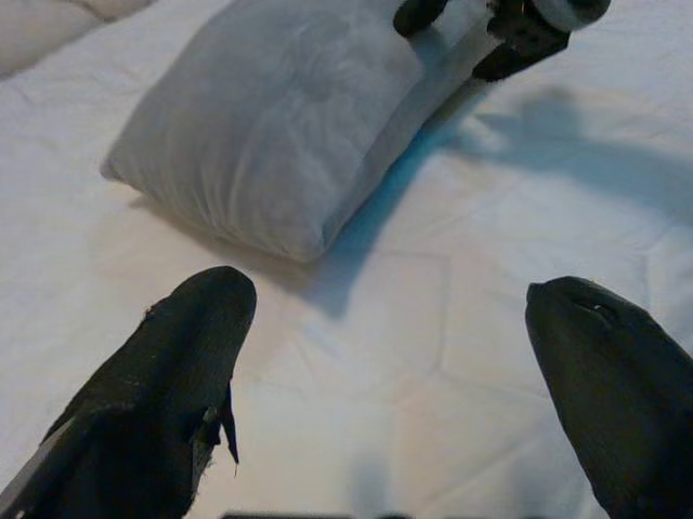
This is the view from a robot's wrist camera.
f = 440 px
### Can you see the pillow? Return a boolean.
true

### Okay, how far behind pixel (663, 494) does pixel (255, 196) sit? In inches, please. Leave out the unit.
8.1

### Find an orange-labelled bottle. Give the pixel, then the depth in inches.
no orange-labelled bottle in this image

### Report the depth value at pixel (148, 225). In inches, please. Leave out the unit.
15.8

